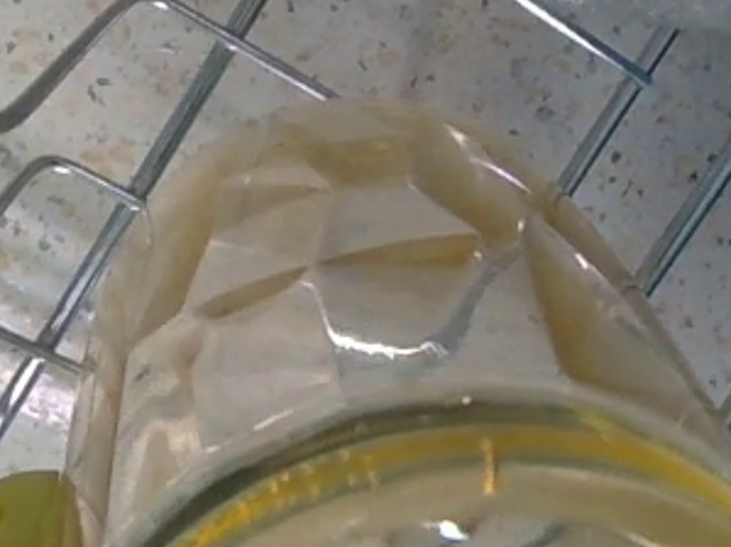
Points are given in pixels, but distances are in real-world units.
What's the straight distance from point (89, 147) over to point (548, 474)? No need to be exact.
About 5 inches
Relative to the camera, is point (294, 40) nearer than point (548, 474)?
No
Give me the depth of point (531, 318). No need to be exact.
About 3 inches
